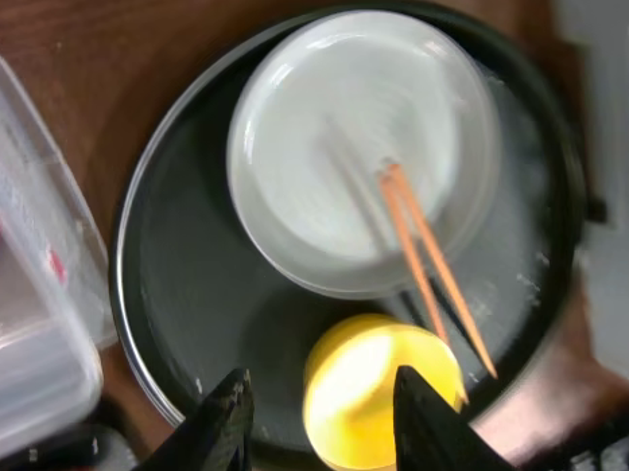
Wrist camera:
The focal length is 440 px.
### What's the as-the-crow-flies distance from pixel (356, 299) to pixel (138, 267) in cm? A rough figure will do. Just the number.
16

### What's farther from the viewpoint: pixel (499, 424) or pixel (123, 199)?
pixel (499, 424)

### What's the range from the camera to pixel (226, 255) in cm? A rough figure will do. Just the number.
30

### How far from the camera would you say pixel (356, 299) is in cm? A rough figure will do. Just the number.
34

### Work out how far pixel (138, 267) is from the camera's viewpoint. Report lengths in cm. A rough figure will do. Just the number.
29

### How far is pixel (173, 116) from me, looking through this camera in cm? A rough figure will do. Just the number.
26

